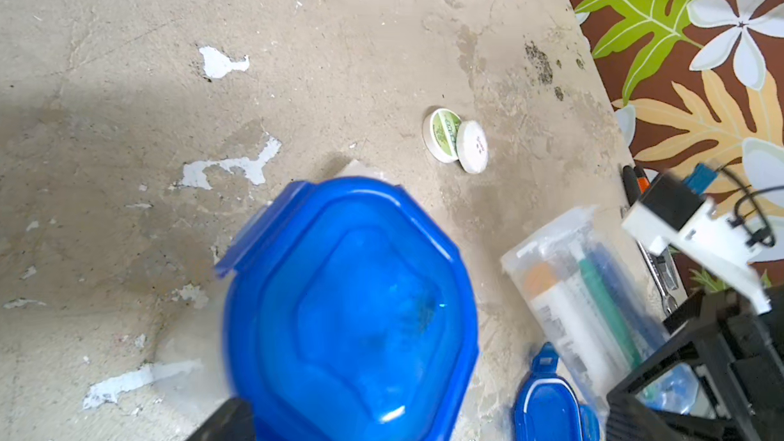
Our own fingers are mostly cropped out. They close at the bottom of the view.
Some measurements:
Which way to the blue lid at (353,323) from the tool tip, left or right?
left

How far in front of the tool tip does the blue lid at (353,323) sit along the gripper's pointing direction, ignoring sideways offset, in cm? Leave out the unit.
3.3

